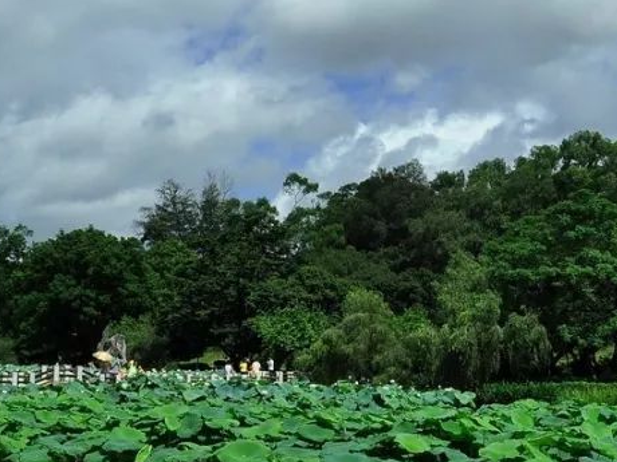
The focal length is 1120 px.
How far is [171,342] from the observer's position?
53374 mm

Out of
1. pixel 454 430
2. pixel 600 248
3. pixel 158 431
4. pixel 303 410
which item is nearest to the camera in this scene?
pixel 454 430

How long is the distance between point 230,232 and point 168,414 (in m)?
43.4

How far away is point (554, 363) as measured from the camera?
34.7m

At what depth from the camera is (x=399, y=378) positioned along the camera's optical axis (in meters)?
36.0

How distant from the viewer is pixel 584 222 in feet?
111

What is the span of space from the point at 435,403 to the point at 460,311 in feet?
56.9

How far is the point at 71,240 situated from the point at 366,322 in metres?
28.2

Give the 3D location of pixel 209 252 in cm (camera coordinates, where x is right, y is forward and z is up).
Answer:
(-463, 5378, -101)

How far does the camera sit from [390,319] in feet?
128

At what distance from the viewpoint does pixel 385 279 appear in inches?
1980

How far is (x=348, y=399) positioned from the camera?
59.5 feet

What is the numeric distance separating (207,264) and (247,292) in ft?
12.6

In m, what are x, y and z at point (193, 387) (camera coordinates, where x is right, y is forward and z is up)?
(-2.16, 21.65, -2.98)

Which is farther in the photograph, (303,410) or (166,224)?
(166,224)

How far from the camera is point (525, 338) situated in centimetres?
3337

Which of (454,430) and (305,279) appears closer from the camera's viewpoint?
(454,430)

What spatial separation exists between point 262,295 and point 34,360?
65.9 feet

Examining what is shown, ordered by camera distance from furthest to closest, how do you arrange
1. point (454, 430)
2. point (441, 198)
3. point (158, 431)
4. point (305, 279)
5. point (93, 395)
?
point (441, 198), point (305, 279), point (93, 395), point (158, 431), point (454, 430)

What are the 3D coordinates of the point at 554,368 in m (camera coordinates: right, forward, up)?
(7.74, 34.85, -4.35)

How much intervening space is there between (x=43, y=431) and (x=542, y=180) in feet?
137

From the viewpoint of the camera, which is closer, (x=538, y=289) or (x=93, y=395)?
(x=93, y=395)

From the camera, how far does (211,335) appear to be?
51.2 meters
